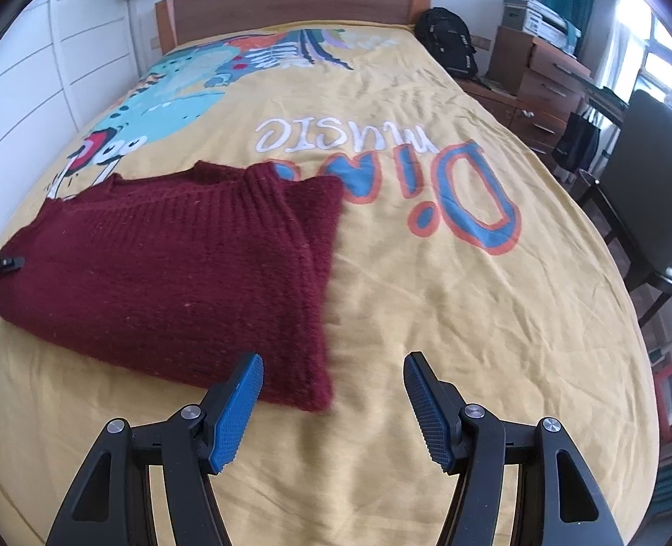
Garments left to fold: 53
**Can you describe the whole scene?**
The view looks across a bed with a yellow cover printed with colorful cartoon art and lettering, with a folded dark red knit garment on the left. Behind it are a wooden headboard, a black backpack and a wooden drawer unit with a printer-like machine on top. A dark chair stands on the right near a bright window, and two black gripper fingers with blue pads reach in from the bottom.

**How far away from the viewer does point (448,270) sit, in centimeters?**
23.1

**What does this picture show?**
A gripper with two blue-padded fingers is held over a bed with a yellow printed cover, on which a dark red knitted garment is laid out.

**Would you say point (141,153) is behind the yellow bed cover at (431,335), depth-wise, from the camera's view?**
yes

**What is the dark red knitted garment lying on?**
The yellow bed cover

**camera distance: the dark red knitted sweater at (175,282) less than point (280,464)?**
no

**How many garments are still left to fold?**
There are 53 garments left to fold.

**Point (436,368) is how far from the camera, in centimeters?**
18.0

